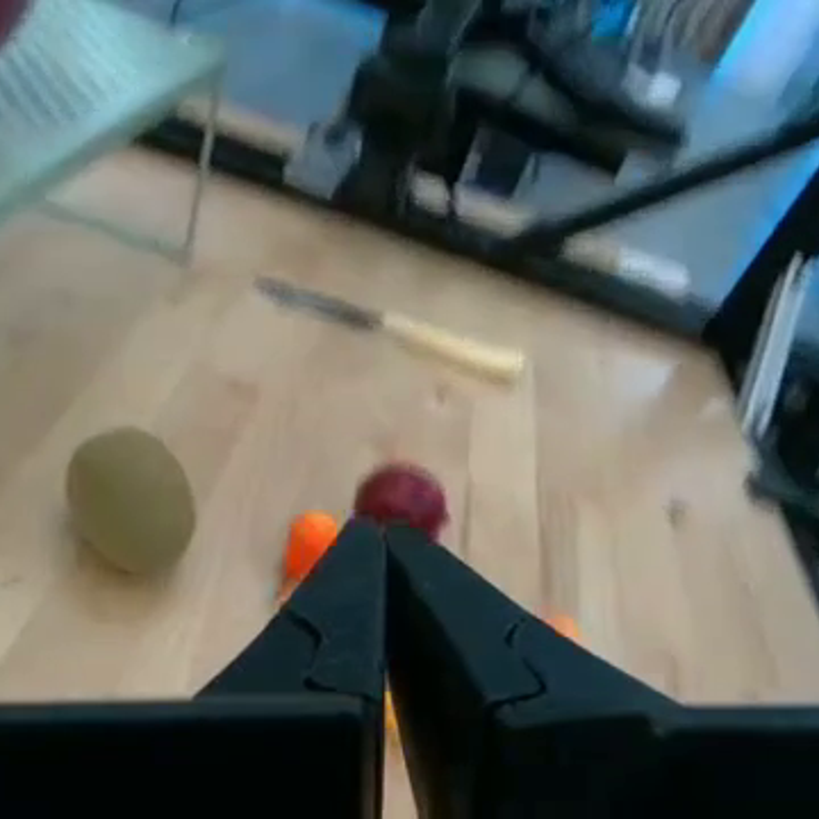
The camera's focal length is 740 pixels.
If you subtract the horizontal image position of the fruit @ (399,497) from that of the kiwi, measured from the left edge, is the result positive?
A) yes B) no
B

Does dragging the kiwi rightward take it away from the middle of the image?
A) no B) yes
A

